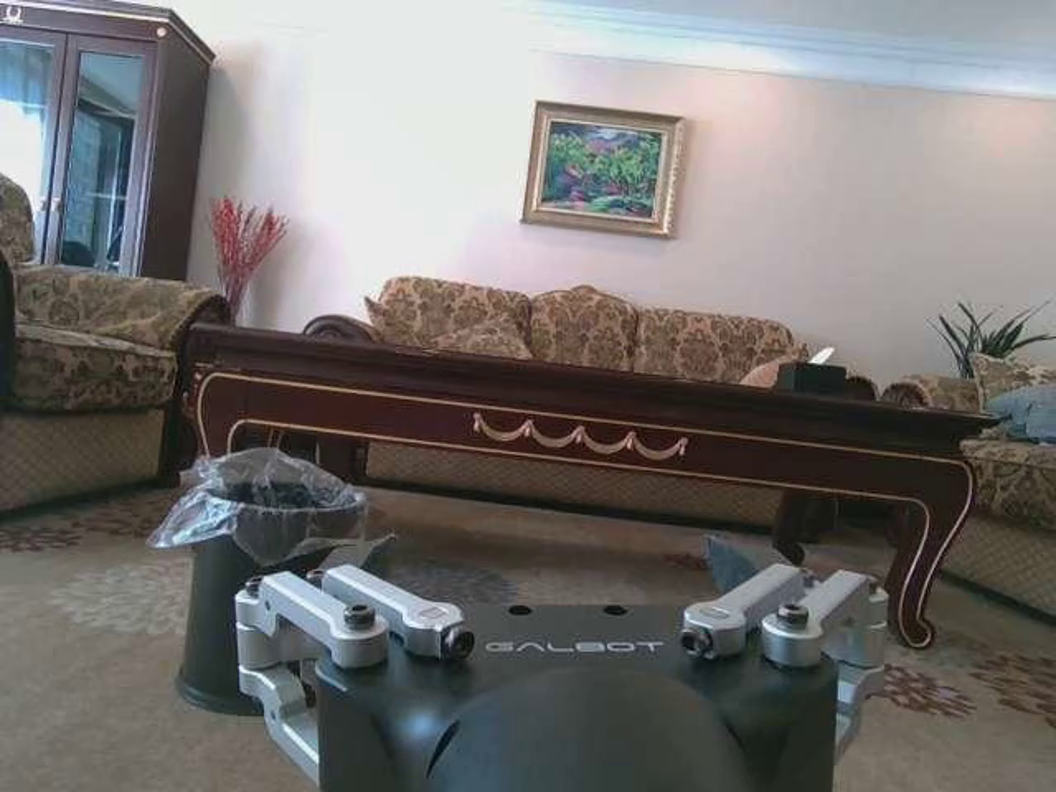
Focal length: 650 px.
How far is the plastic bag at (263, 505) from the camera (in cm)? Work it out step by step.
Real size ≈ 23.3 cm
Opposite edges: (187, 493), (366, 523)
Size in pixels = √((366 − 187)² + (523 − 493)²) = 181 px
Depth = focal length × real size ÷ size in pixels = 650 × 23.3 ÷ 181 = 83.7 cm
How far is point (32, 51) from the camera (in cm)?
315.9
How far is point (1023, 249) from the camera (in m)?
3.392
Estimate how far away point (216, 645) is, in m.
0.809
